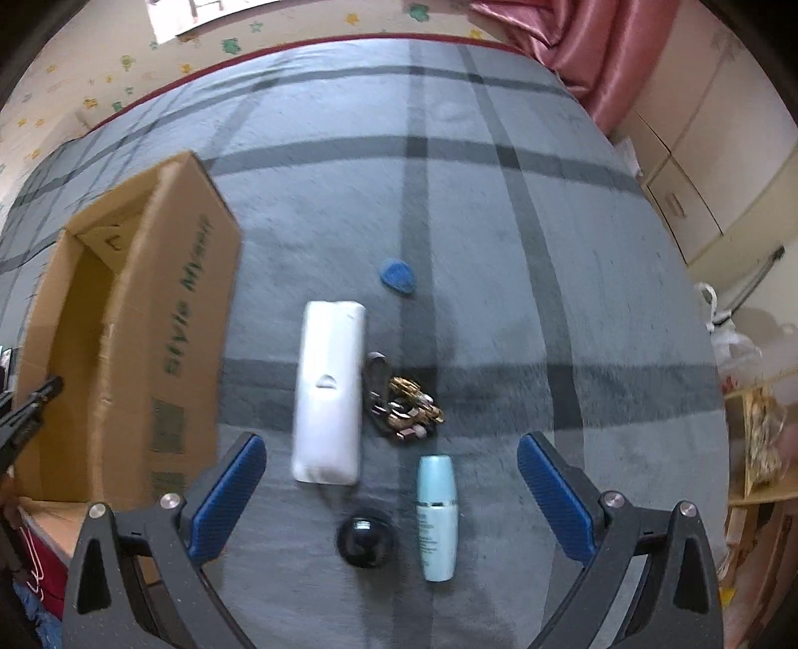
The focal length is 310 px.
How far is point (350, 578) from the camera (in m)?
0.166
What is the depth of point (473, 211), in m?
0.277
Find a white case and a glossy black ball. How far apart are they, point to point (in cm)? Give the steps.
White case: pixel (328, 404), depth: about 20.1 cm
Glossy black ball: pixel (364, 539), depth: about 15.3 cm
Difference in the image plane: about 7.8 cm
Depth difference = 20.1 - 15.3 = 4.8 cm
Total distance = sqrt(difference in the image plane^2 + depth difference^2) = sqrt(7.8^2 + 4.8^2) = 9.2 cm
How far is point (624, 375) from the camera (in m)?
0.213
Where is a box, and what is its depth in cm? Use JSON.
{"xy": [159, 318], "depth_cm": 14.7}
